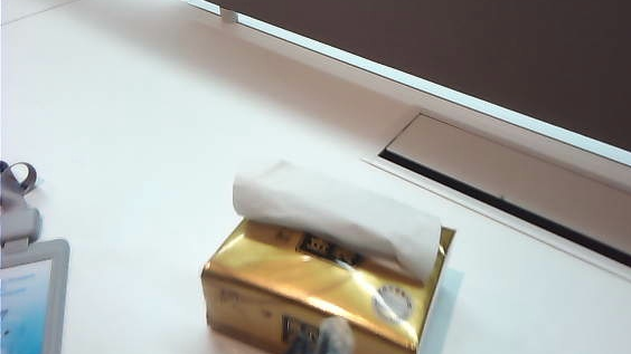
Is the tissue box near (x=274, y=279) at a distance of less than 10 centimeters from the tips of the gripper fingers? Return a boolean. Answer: false
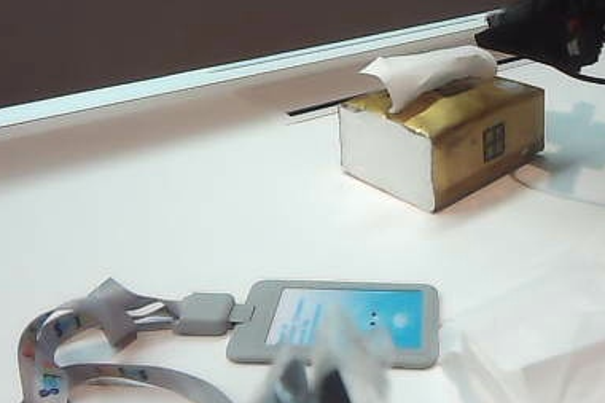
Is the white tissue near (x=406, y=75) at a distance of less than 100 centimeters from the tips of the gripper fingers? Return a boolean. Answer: true
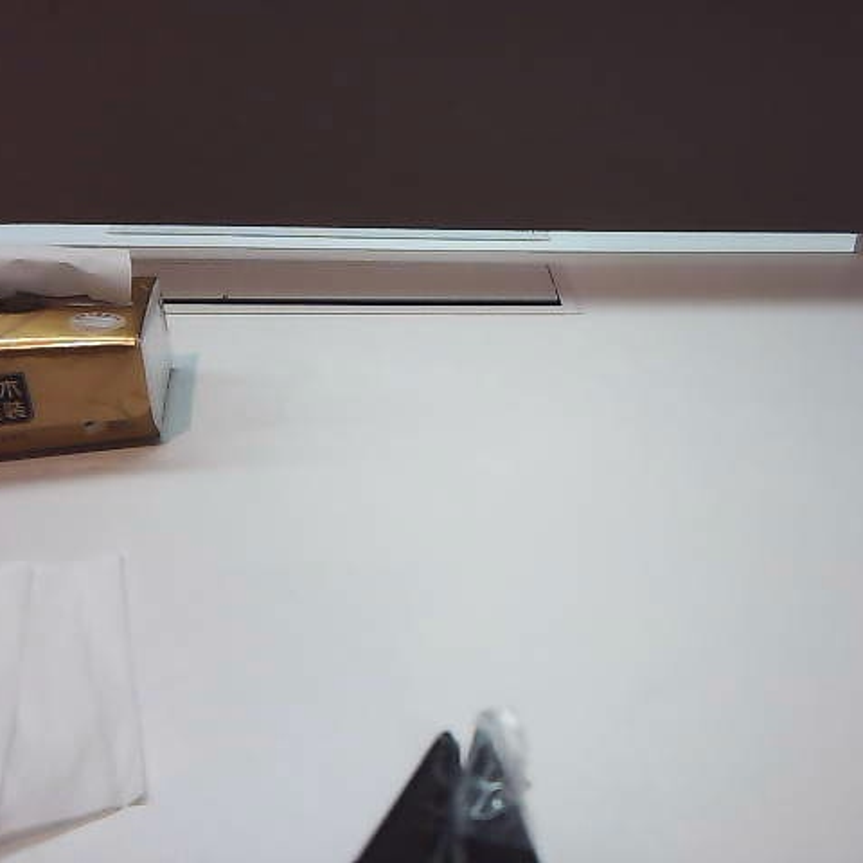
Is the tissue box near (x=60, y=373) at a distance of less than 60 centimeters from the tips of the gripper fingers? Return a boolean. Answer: true
